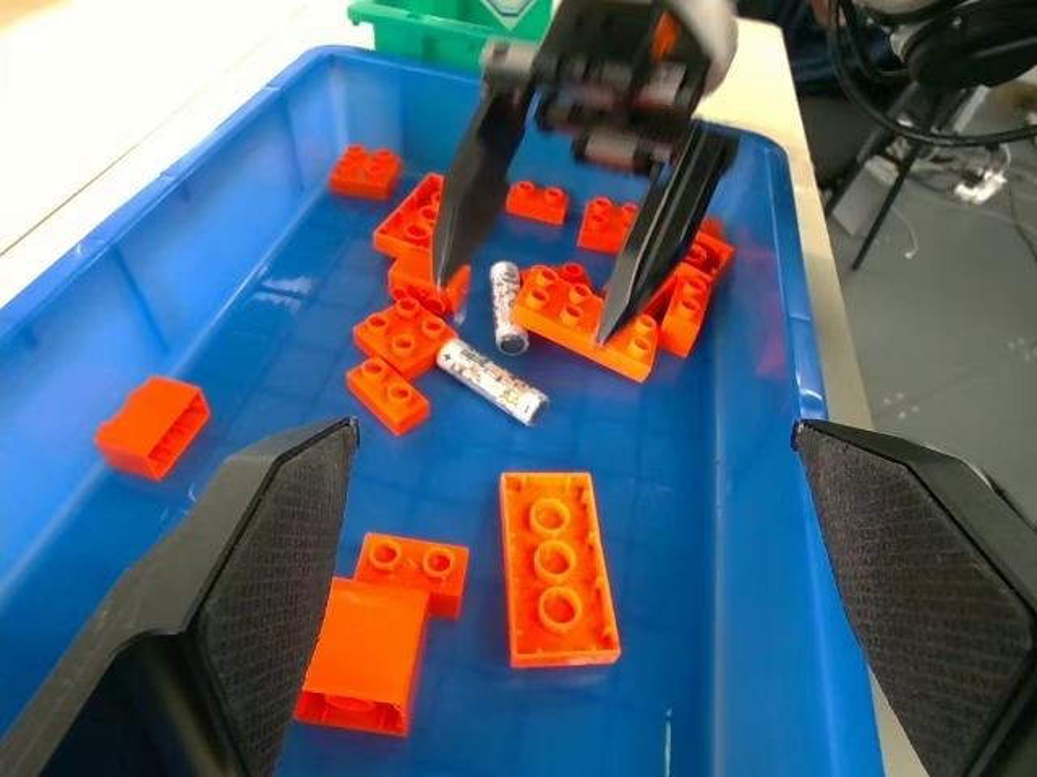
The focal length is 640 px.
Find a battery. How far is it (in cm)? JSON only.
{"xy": [488, 379], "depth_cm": 23.6}
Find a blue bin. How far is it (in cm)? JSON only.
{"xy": [232, 279], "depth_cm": 25.7}
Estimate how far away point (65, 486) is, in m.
0.191
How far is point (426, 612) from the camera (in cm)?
16.6
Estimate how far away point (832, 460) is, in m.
0.091
